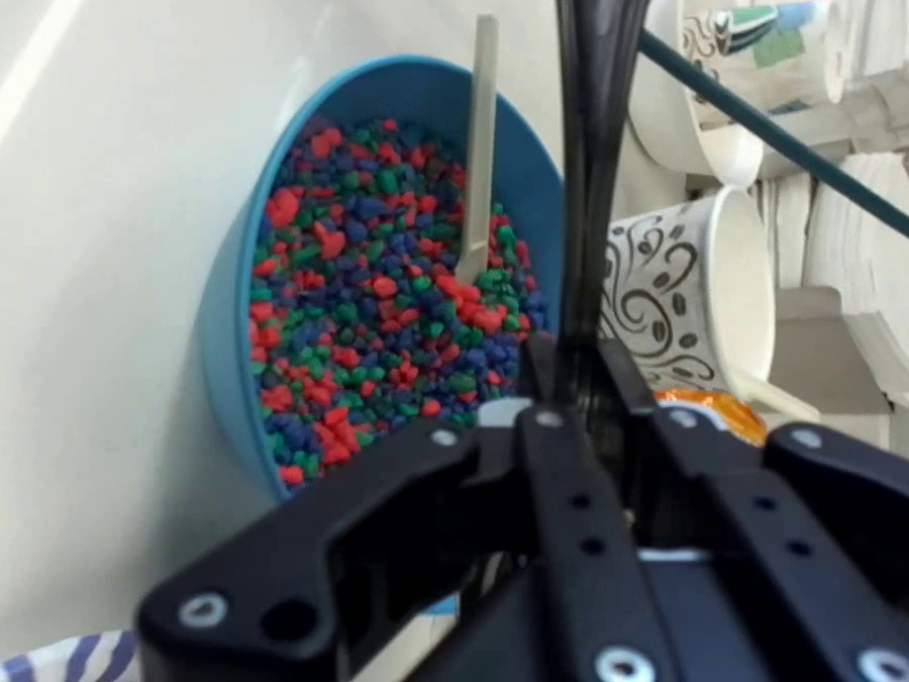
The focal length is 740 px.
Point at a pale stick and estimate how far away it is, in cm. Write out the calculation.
Location: (480, 147)
Edges: (469, 284), (492, 15)
Size in the image = √((492 − 469)² + (284 − 15)²) = 270 px
Actual size ≈ 9.4 cm
Depth = focal length × actual size ÷ size in the image = 740 × 9.4 ÷ 270 = 25.8 cm
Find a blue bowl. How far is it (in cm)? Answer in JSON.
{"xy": [231, 332], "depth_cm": 18.1}
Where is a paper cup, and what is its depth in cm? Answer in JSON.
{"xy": [675, 289], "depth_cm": 27.8}
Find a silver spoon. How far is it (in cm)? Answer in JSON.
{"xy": [601, 87], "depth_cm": 15.0}
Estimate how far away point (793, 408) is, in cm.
30.2
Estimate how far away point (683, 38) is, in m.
0.468
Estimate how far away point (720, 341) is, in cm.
27.3
